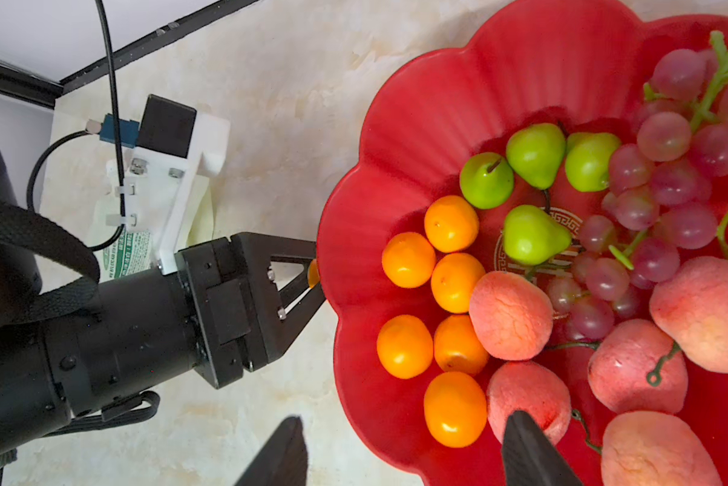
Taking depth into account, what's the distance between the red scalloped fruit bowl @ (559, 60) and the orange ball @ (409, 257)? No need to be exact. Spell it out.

Thirteen centimetres.

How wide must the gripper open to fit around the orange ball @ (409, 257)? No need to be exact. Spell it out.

Three centimetres.

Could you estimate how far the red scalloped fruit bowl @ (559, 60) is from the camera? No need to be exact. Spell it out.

Twenty-two centimetres.

